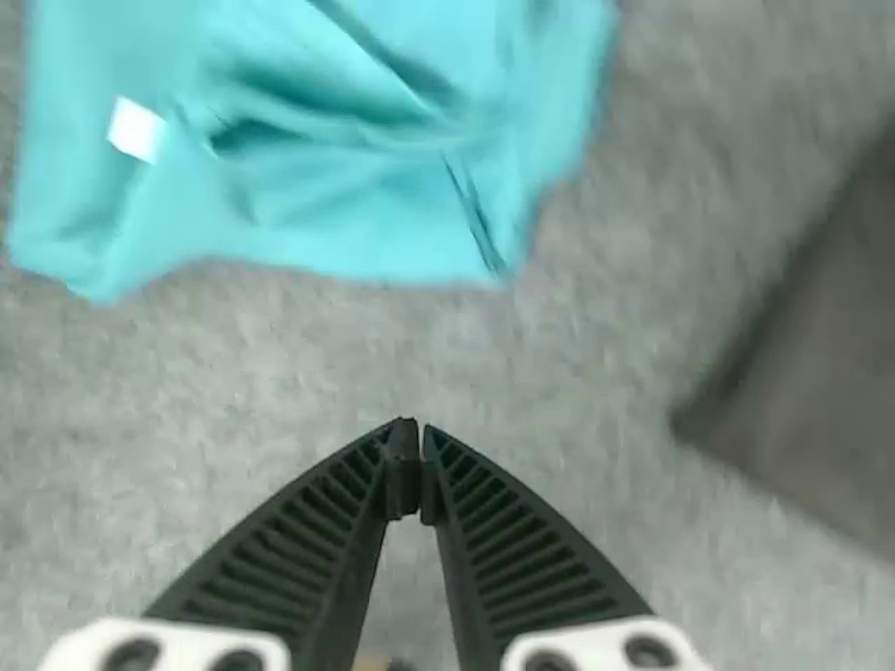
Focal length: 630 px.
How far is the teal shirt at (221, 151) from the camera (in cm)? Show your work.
True size ≈ 17.6 cm
Endpoints: (18, 151), (581, 151)
Size in pixels = 581 - 18 = 563 px
Distance from the camera = focal length · true size / size in pixels = 630 · 17.6 / 563 = 19.7 cm
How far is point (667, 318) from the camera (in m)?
0.241
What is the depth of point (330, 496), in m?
0.110
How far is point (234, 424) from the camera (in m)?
0.247
